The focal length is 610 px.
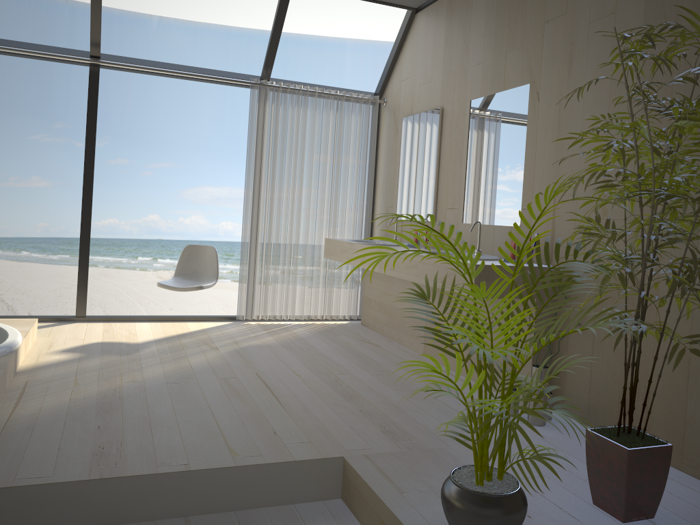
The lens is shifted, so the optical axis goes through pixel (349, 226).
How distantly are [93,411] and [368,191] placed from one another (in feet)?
10.9

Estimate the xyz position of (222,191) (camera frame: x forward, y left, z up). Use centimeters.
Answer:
(1520, 320, 87)

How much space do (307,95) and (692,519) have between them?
13.7 ft

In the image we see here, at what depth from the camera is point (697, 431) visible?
249cm

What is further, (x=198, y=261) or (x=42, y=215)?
(x=42, y=215)

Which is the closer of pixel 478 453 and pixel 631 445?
pixel 478 453

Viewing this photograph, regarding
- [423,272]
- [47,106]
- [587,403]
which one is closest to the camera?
[587,403]

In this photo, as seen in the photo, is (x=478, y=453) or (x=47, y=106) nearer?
(x=478, y=453)

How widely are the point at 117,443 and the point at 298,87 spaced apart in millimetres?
3602

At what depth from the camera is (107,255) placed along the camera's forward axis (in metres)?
14.5

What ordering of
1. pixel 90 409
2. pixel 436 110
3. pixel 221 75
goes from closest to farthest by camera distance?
pixel 90 409
pixel 436 110
pixel 221 75

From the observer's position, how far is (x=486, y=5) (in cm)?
412

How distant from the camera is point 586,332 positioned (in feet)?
10.2

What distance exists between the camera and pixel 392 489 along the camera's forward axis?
2.20m

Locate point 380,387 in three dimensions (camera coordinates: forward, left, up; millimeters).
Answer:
(3506, -176, -937)

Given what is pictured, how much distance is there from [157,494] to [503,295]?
1.90 m

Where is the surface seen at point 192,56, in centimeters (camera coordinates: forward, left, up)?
(1494, 389, 419)

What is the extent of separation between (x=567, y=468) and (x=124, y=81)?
14232 mm

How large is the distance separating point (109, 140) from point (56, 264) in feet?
10.3

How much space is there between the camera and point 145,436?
8.38ft

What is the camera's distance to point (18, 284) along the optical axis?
537 inches

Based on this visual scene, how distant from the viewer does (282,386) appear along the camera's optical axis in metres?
3.41

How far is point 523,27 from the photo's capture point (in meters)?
3.72
